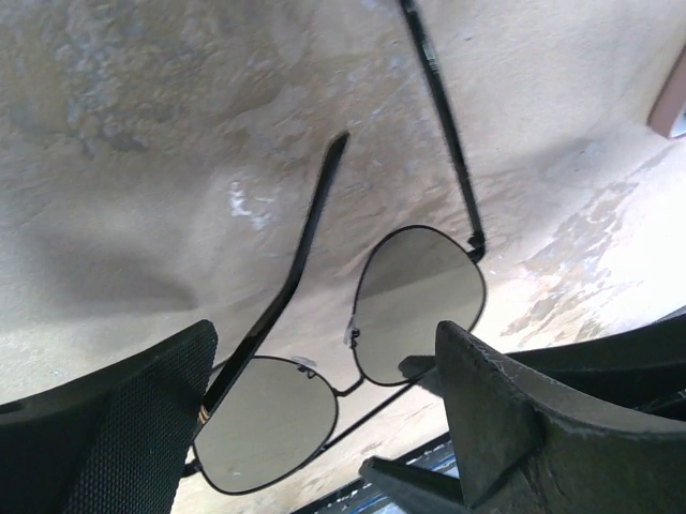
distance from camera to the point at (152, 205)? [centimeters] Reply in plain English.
The point at (152, 205) is at a depth of 11.9 centimeters.
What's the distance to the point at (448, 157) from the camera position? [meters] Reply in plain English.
The z-distance from the camera to the point at (448, 157) is 0.165 meters.
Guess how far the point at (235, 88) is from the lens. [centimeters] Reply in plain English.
The camera is separated from the point at (235, 88) by 10.8 centimeters.
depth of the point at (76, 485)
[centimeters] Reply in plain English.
The point at (76, 485) lies at roughly 7.0 centimeters from the camera.
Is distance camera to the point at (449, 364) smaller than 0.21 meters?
yep
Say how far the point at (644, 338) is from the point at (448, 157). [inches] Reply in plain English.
Taking depth into account, the point at (644, 338) and the point at (448, 157) are 3.9 inches apart.
